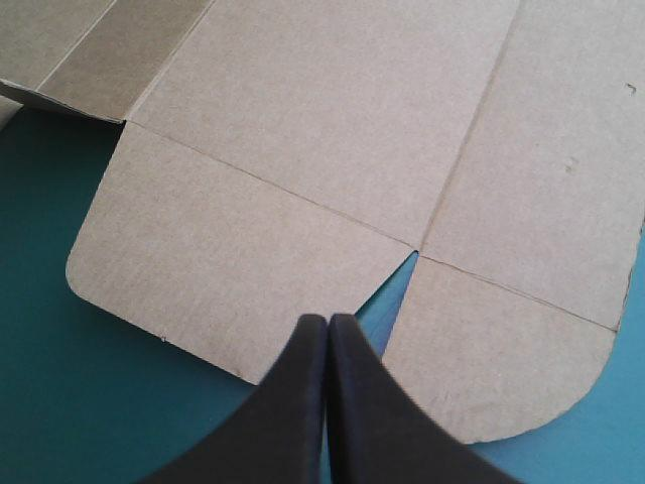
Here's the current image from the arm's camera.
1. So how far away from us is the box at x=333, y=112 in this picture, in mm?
The box at x=333, y=112 sits about 296 mm away.
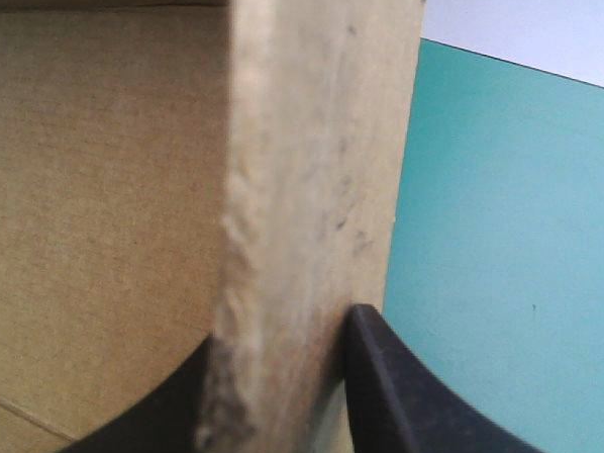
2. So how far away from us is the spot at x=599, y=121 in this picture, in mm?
The spot at x=599, y=121 sits about 438 mm away.
